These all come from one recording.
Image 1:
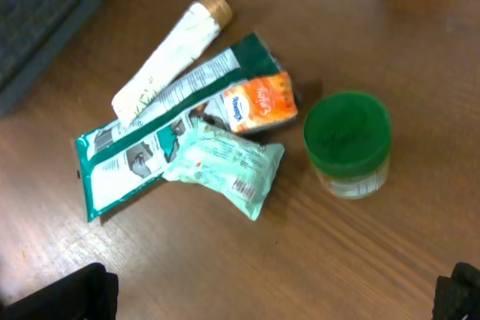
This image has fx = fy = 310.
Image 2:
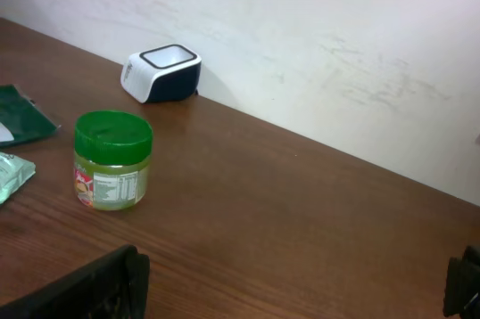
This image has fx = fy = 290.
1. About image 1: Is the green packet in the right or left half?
left
